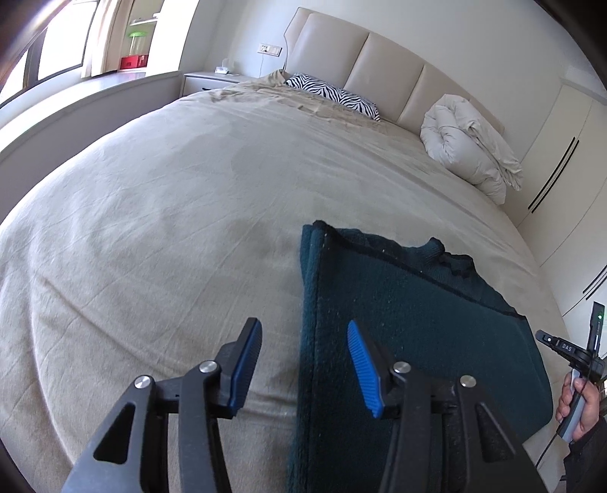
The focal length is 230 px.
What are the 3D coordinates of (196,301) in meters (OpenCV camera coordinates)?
(-0.072, 0.026, 0.143)

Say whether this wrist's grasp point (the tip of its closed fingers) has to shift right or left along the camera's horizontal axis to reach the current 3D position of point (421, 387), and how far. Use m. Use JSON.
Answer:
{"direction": "right", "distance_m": 0.041}

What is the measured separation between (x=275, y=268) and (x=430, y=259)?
8.49 inches

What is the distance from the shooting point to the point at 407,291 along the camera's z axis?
0.207 metres

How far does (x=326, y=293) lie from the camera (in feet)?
0.571

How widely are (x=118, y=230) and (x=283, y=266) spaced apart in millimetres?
148

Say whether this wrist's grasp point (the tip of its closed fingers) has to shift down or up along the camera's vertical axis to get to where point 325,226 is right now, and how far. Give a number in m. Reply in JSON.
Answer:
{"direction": "up", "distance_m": 0.068}

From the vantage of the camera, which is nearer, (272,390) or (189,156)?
(272,390)

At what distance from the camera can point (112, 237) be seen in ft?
0.467

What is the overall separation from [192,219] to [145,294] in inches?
3.26

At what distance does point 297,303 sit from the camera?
0.174 meters

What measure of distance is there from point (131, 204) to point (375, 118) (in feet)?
4.448

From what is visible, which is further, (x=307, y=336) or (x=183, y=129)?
(x=183, y=129)

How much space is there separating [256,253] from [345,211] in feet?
0.484

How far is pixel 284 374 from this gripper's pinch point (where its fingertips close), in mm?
38

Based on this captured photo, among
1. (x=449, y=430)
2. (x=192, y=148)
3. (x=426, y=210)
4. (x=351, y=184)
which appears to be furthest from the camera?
(x=426, y=210)

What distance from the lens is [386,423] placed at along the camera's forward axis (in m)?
0.124

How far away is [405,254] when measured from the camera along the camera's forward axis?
0.265 metres

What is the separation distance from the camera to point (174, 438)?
0.275ft

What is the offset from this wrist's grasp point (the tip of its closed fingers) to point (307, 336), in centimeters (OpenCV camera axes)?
(0.3, 1.5, 2.0)

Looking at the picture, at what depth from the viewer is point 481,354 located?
0.192 metres

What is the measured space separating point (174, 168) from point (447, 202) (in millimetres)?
646

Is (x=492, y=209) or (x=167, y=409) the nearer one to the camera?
(x=167, y=409)

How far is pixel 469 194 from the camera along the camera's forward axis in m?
0.792

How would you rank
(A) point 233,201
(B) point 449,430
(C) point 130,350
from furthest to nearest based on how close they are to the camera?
(A) point 233,201
(C) point 130,350
(B) point 449,430

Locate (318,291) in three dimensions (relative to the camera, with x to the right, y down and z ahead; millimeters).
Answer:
(11, 21, 173)

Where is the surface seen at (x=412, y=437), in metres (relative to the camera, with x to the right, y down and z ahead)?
(0.029, 0.047, 0.044)
